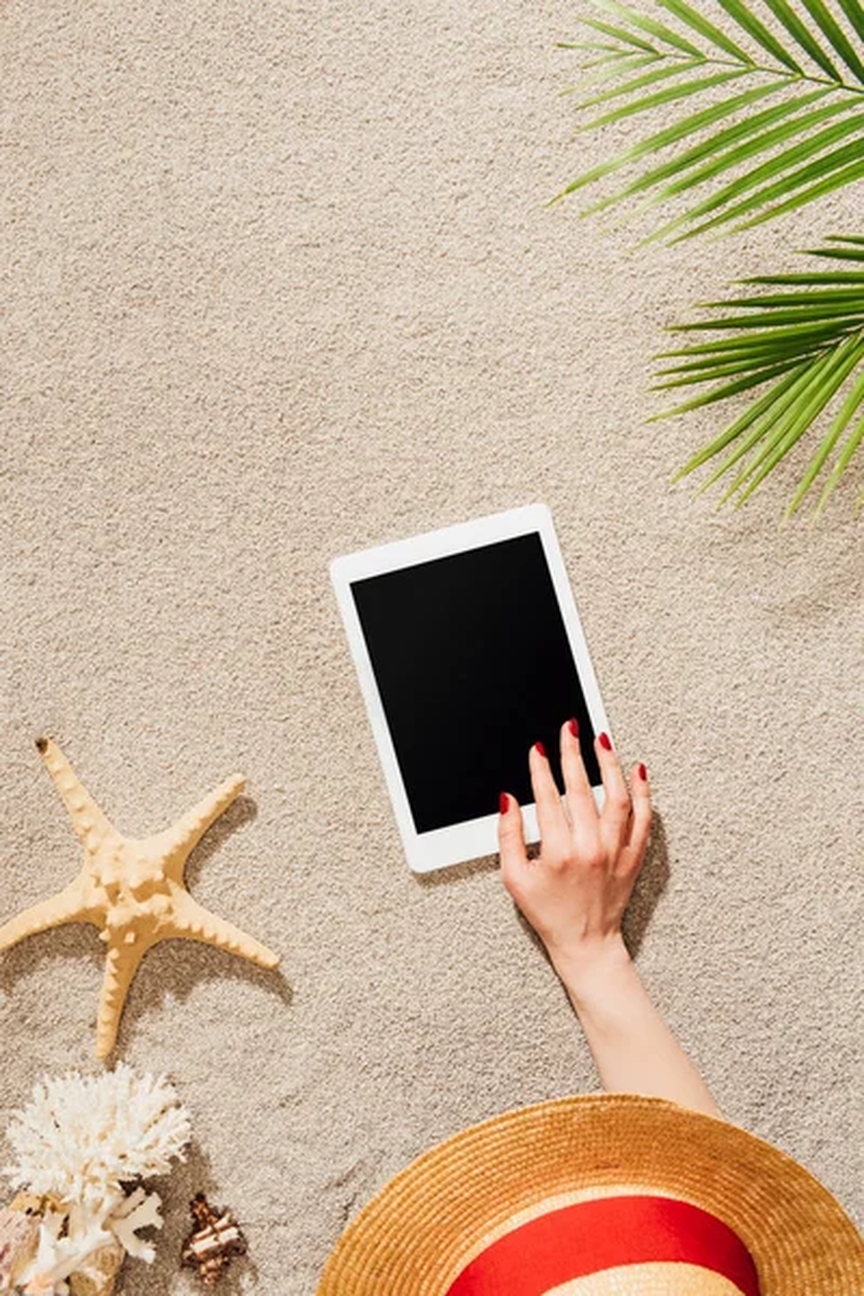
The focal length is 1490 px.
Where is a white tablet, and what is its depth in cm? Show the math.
Location: (469, 677)
Edge pixels: (469, 858), (474, 521)
Apparent size = √((474 − 469)² + (858 − 521)²) = 337 px
Physical size ≈ 25.4 cm
Depth = focal length × physical size ÷ apparent size = 1490 × 25.4 ÷ 337 = 112.3 cm
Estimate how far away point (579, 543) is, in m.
1.141
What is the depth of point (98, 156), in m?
1.151
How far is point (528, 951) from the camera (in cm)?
114.5
